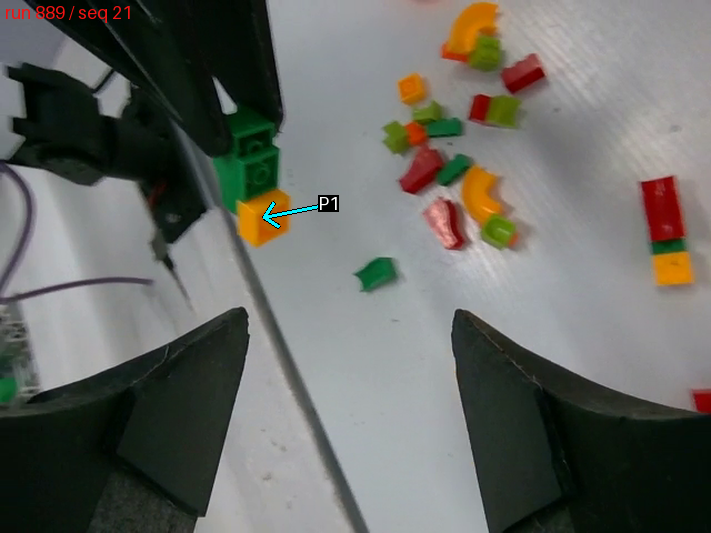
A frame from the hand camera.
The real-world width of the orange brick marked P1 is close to 2 cm.
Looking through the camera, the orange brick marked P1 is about 15 cm away.
